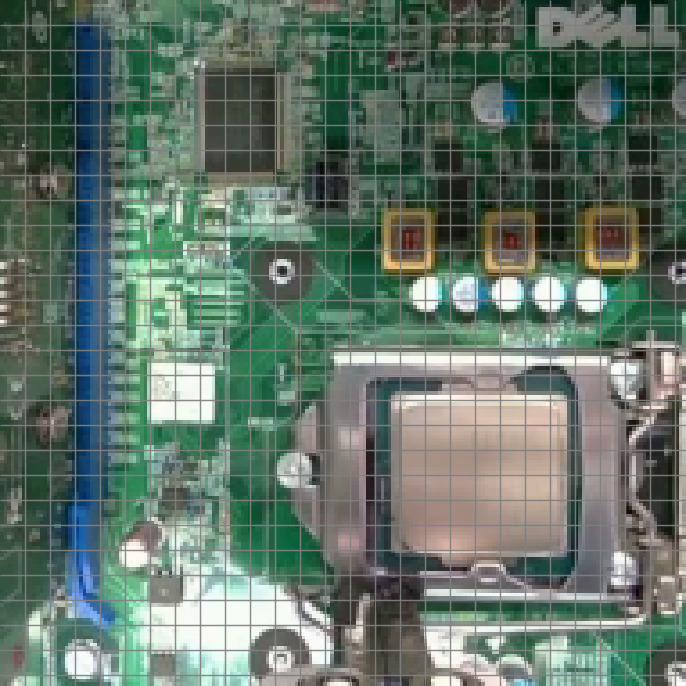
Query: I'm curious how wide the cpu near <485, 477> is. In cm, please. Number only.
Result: 3.2
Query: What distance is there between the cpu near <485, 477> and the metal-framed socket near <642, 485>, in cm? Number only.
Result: 2.9
